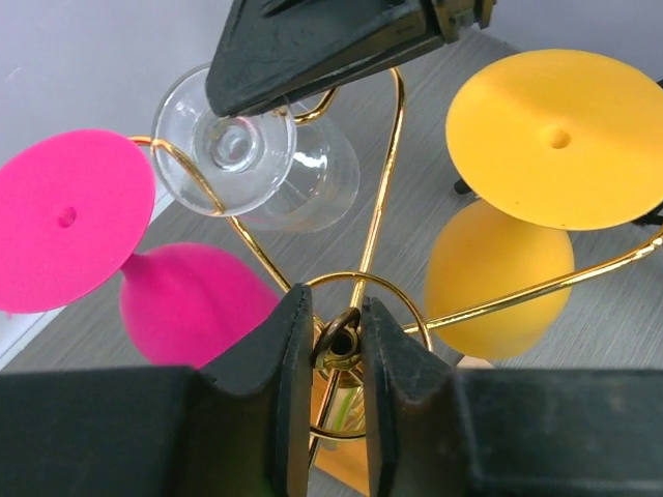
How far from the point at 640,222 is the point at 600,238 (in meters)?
0.05

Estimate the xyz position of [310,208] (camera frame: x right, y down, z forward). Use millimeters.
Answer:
(-9, -18, 201)

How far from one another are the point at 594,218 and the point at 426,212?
39.6 cm

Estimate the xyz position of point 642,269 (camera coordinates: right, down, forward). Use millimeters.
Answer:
(335, 23, 465)

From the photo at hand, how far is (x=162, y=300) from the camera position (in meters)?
0.22

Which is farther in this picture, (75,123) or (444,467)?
(75,123)

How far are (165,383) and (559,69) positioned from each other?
17.0cm

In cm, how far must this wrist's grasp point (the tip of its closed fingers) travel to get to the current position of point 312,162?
6.4

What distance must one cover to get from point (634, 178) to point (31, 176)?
8.24 inches

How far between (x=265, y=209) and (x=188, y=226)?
0.40m

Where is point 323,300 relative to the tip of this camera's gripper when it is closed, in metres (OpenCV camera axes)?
(-0.011, 0.039, 0.344)

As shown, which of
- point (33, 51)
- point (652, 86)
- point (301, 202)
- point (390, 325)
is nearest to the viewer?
point (390, 325)

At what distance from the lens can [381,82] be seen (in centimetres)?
61.2

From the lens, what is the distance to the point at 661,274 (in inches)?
18.08

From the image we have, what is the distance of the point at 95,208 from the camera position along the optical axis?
162 millimetres

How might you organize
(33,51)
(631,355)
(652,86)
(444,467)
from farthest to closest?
(631,355), (33,51), (652,86), (444,467)

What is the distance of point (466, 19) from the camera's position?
13.8cm

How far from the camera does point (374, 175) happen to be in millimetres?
552

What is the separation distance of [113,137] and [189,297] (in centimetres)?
8.3

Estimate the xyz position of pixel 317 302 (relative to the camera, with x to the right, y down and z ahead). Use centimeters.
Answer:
(-1.5, 6.0, 49.3)

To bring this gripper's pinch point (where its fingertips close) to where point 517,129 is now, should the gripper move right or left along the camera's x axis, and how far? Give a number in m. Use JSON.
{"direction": "right", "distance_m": 0.060}

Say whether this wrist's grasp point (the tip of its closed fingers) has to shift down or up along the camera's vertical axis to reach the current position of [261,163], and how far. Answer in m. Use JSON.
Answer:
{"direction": "up", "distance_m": 0.050}

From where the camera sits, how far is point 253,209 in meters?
0.17

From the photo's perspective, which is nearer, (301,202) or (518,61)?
(518,61)

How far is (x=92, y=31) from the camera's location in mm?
414

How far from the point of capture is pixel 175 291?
21.8 cm
